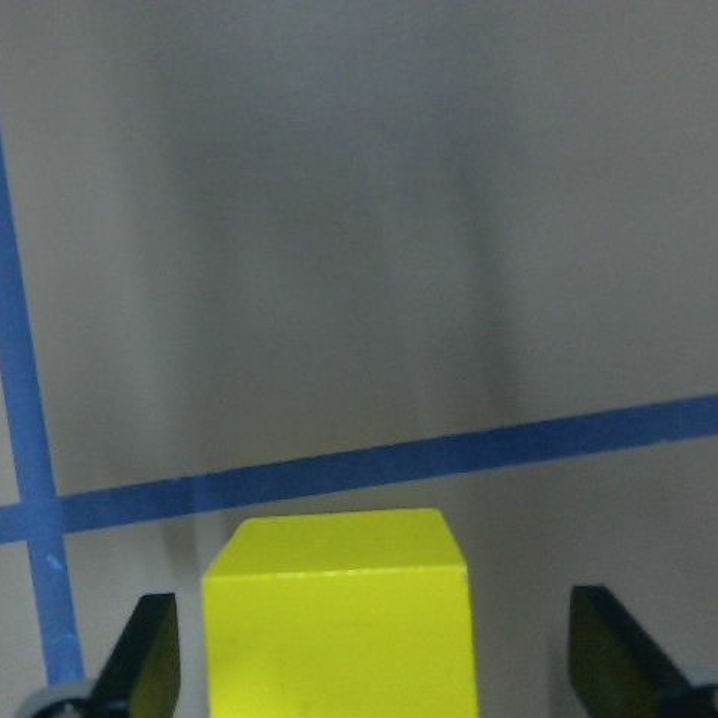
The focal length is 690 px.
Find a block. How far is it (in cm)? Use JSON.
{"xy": [337, 614], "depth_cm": 12.7}
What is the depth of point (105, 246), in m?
0.181
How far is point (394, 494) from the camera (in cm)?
17.5
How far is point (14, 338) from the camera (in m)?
0.182
